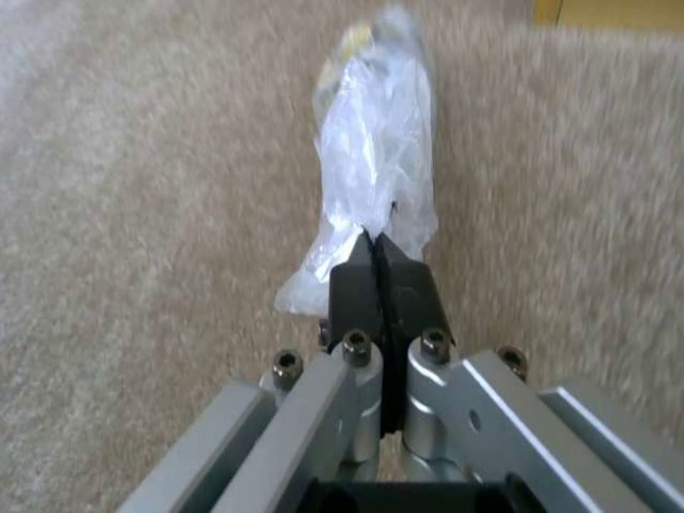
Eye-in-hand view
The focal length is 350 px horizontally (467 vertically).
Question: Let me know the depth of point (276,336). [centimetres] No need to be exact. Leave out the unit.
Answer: 18

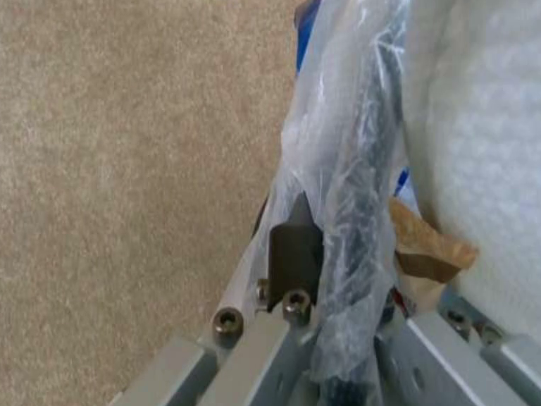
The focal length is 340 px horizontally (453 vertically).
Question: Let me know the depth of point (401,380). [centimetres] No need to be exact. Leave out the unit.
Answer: 9

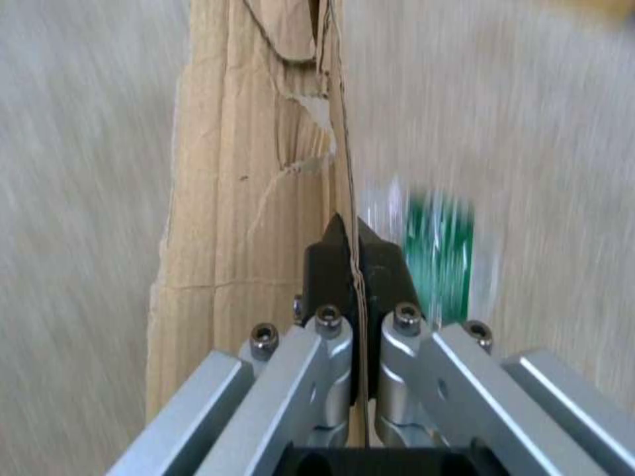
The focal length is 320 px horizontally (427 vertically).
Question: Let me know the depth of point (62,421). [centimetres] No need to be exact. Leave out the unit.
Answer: 23

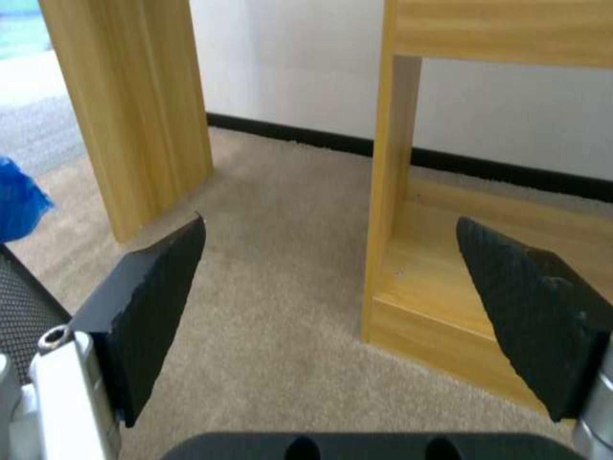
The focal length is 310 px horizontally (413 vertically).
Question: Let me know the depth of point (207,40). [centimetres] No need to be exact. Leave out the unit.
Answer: 127

